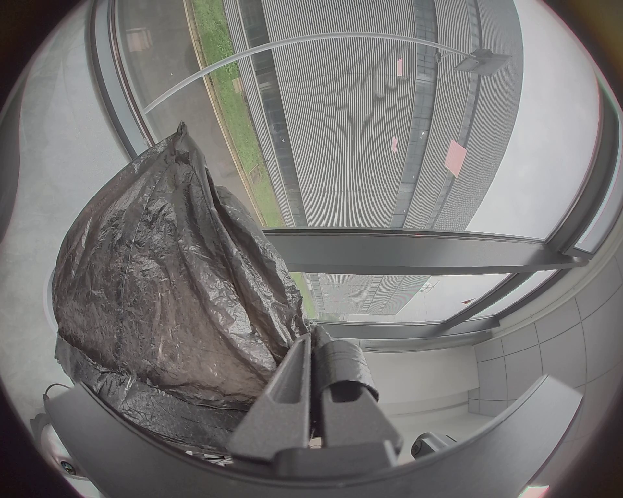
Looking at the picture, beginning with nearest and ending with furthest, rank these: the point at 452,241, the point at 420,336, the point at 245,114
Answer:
the point at 245,114 → the point at 452,241 → the point at 420,336

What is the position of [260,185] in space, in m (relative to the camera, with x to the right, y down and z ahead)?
(-0.190, -0.239, 0.586)

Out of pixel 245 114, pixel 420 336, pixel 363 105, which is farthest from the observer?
pixel 420 336

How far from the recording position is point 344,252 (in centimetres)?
60.7

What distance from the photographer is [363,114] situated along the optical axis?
1.164ft

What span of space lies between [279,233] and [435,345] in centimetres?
240.5

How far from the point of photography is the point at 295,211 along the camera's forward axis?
641 mm

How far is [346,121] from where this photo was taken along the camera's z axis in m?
0.37

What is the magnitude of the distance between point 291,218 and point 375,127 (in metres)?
0.44

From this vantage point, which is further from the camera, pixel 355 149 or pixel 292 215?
pixel 292 215

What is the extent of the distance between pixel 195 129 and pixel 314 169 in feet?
1.34

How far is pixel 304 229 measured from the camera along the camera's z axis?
0.69m

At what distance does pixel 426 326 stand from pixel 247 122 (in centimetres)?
230.4

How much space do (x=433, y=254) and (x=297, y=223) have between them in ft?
1.81

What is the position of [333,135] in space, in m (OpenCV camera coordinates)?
(0.061, -0.315, 0.408)

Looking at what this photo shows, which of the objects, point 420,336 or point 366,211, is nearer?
point 366,211

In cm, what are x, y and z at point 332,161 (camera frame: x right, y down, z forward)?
(6.3, -26.6, 46.8)

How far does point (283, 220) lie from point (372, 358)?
82.07 inches

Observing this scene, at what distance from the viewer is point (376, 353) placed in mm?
1854

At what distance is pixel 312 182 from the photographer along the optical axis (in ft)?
1.75

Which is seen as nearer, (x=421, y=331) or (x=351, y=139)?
(x=351, y=139)

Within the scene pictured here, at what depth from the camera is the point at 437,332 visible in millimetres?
1554

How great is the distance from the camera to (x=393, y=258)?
56.8cm
